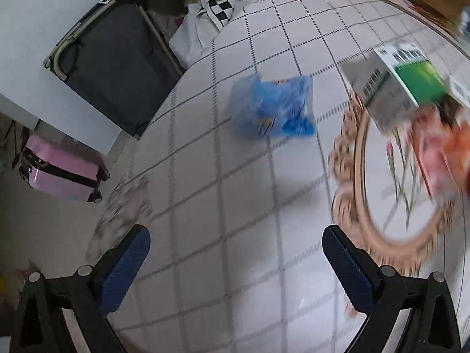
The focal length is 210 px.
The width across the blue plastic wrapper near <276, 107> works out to 10.4 centimeters.
